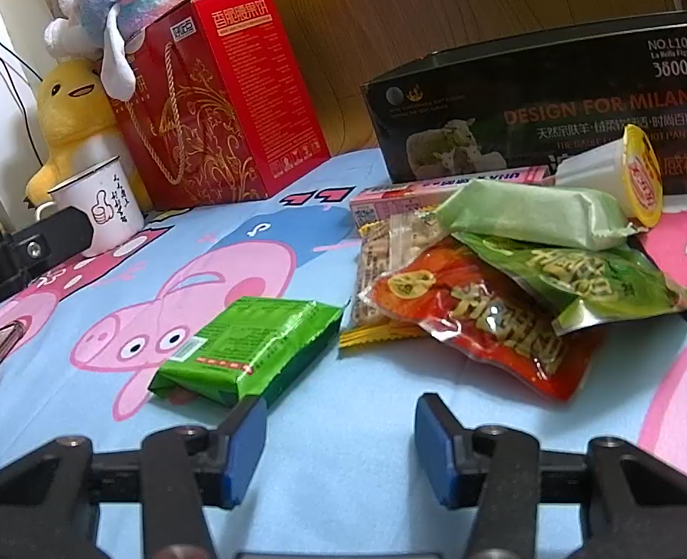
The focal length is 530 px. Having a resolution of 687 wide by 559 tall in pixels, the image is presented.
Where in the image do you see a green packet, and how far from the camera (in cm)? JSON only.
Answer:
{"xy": [587, 275], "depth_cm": 16.1}

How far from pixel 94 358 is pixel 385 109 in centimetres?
23.4

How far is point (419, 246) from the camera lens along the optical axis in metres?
0.24

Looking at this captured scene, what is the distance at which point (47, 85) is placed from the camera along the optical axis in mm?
553

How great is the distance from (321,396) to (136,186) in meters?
0.49

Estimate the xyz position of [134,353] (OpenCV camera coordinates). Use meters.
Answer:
(-0.122, 0.043, 0.292)

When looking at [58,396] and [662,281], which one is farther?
[58,396]

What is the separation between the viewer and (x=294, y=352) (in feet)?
0.71

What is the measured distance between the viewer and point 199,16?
0.41m

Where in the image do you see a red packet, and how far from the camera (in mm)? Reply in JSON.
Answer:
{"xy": [484, 322], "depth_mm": 181}

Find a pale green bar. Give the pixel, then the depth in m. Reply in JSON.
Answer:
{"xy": [530, 215], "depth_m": 0.197}

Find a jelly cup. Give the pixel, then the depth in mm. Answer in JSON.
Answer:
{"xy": [629, 170], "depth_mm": 206}

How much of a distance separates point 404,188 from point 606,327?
16.1 cm

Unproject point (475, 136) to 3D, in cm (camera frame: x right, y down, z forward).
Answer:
(7.3, -7.9, 28.0)

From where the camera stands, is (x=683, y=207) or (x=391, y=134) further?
(x=391, y=134)

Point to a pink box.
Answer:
(422, 194)

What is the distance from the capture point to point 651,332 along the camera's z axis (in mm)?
163

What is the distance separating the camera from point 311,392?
0.21 metres

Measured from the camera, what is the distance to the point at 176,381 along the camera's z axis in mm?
230

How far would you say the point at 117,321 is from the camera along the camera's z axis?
0.34 m

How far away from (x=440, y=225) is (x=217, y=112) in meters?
0.31

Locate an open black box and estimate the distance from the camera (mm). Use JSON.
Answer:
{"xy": [552, 107], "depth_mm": 248}
